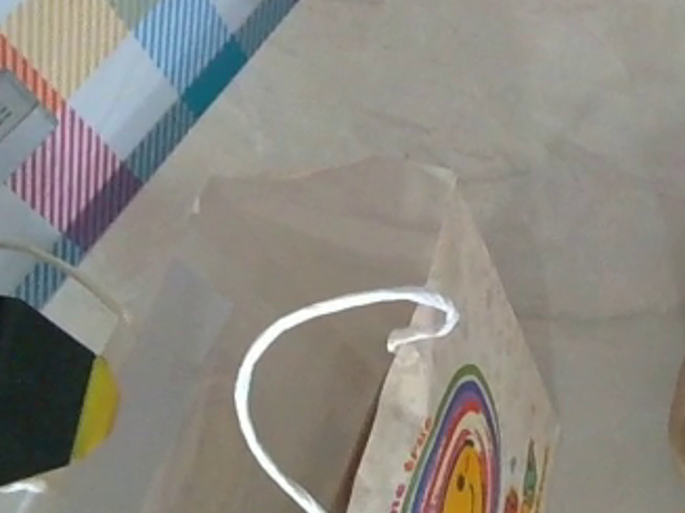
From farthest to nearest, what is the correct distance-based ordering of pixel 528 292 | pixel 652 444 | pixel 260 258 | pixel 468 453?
pixel 528 292
pixel 652 444
pixel 260 258
pixel 468 453

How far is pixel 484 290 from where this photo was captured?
0.34 m

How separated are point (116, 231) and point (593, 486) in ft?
1.54

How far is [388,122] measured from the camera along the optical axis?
707 mm

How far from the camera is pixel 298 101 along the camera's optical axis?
0.76 meters

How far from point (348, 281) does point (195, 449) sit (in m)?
0.10

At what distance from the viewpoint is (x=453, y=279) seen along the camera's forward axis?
0.30m

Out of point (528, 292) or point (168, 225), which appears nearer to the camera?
point (528, 292)

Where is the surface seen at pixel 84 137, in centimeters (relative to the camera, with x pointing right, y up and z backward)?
(-23.0, 10.8, -78.2)

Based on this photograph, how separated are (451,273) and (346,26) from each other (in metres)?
0.55

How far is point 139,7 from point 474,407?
0.58 metres

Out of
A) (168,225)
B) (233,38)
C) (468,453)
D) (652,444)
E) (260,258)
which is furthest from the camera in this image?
(233,38)

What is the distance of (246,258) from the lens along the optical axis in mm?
384

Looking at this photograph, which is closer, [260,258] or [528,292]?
[260,258]

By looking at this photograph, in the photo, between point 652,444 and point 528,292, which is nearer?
point 652,444

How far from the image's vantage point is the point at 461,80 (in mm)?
703

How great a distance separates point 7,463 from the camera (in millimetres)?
250

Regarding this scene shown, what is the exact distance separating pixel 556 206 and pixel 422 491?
36.2cm

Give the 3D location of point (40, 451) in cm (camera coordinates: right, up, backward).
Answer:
(-8.9, -5.8, -26.1)

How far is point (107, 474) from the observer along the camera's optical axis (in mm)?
333

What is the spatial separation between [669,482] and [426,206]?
0.26 m

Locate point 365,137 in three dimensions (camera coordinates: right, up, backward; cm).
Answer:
(2.1, 10.2, -70.8)

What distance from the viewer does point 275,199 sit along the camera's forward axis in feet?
1.16
